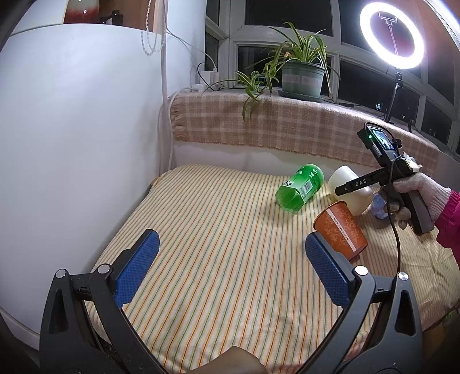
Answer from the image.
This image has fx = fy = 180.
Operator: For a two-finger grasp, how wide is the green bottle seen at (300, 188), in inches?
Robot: around 2.3 in
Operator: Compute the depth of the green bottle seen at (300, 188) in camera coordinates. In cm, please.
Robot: around 30.5 cm
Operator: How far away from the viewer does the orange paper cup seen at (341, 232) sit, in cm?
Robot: around 21.6 cm
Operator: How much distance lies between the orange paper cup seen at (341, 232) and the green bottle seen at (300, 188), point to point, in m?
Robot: around 0.113 m
